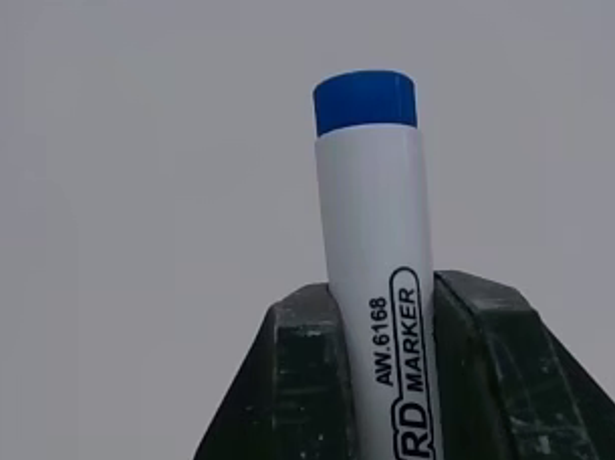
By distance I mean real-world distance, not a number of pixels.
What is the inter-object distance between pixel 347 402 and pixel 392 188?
0.105ft

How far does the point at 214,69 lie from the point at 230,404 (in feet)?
1.473

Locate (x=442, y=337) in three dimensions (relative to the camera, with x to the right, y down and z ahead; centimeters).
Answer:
(1.5, 1.2, 8.7)

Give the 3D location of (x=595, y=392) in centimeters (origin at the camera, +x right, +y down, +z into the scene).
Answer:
(2.6, 1.5, 7.3)

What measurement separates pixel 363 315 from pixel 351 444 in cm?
2.6

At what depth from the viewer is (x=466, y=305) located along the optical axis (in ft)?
0.267

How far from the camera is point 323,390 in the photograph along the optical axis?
0.072 m

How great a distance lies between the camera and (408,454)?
0.087 m

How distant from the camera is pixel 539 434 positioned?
65mm

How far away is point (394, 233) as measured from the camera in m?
0.093

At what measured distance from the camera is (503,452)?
2.50 inches

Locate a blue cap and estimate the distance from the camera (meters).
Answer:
(365, 101), 0.095 meters

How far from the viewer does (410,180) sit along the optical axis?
9.7cm

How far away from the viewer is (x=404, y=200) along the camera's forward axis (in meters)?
0.095

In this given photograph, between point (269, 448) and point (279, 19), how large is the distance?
47.3 centimetres
